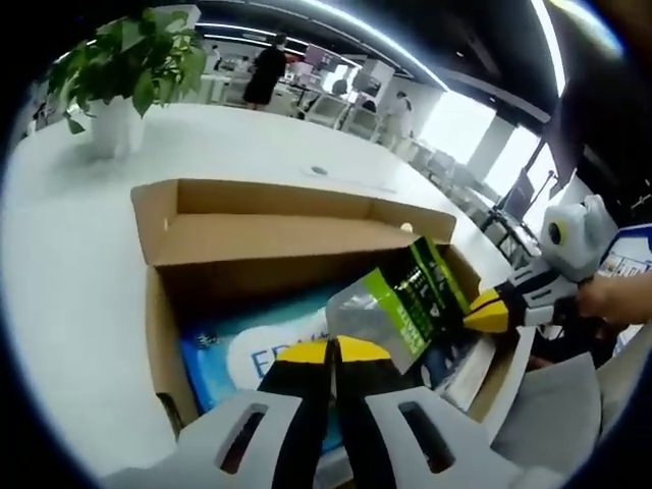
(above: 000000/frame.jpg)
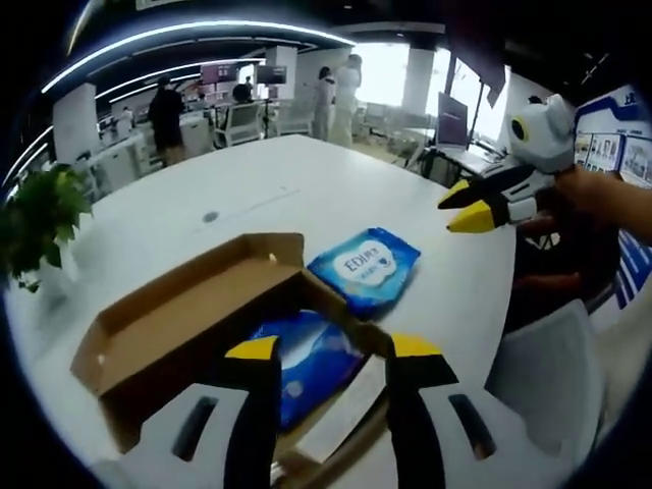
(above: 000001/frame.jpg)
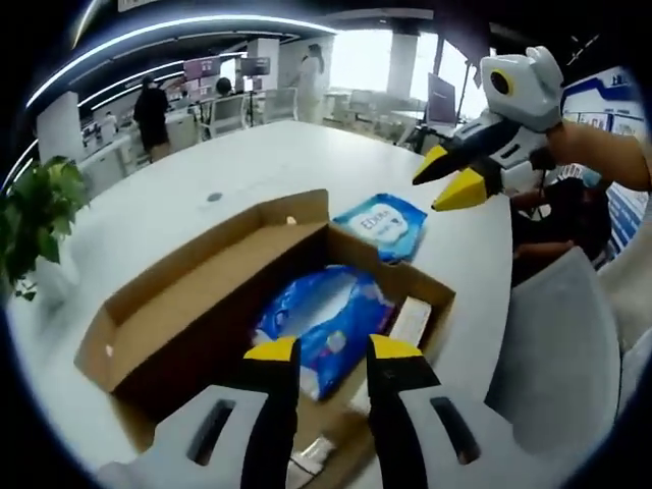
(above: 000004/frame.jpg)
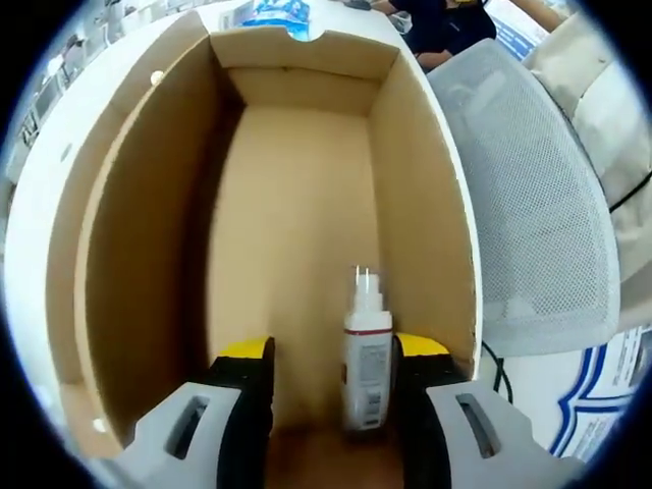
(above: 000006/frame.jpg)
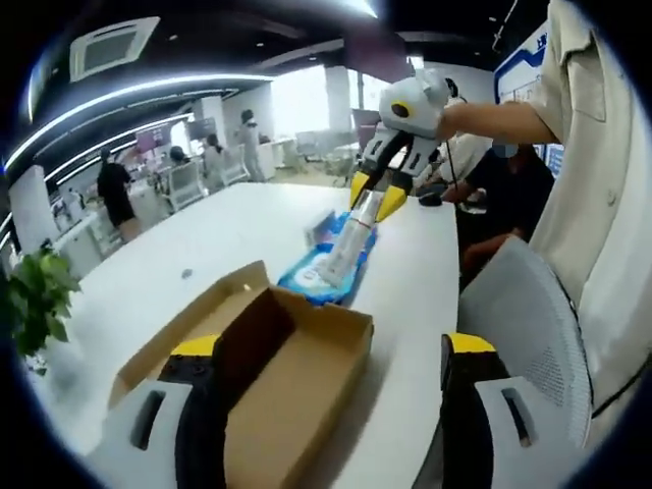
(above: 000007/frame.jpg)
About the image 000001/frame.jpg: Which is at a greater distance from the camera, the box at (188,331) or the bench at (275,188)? the bench
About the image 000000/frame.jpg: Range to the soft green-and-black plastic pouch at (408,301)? 0.153 metres
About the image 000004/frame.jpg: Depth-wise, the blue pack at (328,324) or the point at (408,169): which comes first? the blue pack at (328,324)
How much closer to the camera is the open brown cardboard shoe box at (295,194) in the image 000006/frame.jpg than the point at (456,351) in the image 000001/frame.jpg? 0.085 metres
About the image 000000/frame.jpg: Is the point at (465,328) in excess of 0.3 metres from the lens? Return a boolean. false
